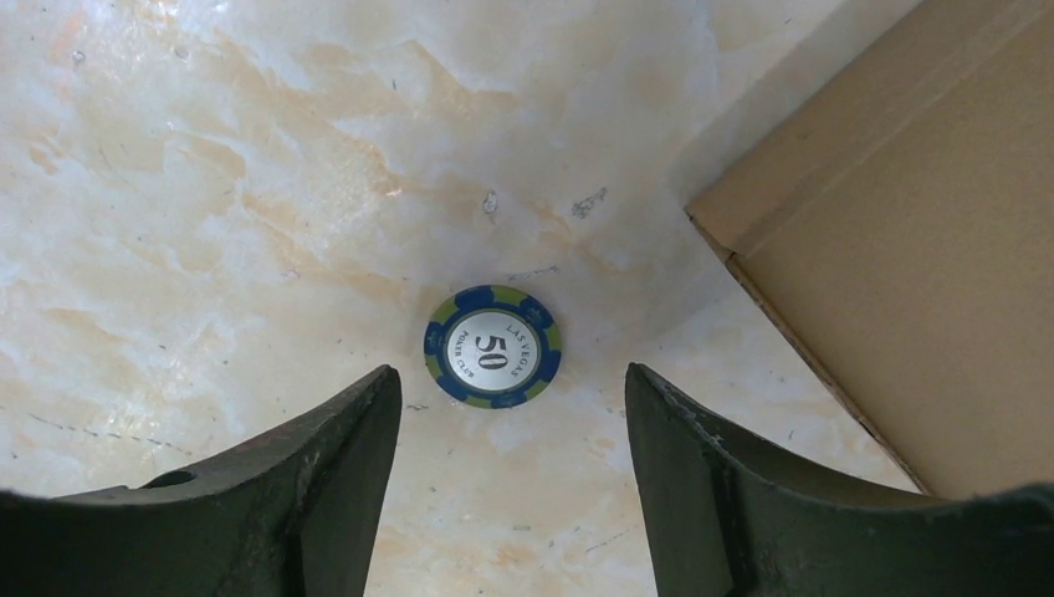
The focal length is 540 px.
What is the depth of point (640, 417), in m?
0.132
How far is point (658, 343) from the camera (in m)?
0.158
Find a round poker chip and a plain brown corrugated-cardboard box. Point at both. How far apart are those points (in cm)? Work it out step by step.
Round poker chip: at (492, 335), depth ≈ 15.3 cm
Plain brown corrugated-cardboard box: at (876, 223), depth ≈ 14.2 cm
Difference in the image plane ≈ 10.8 cm
Depth difference = 15.3 - 14.2 = 1.1 cm
Total distance = √(difference in the image plane² + depth difference²) = √(10.8² + 1.1²) = 10.9 cm
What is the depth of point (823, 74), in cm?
12.8
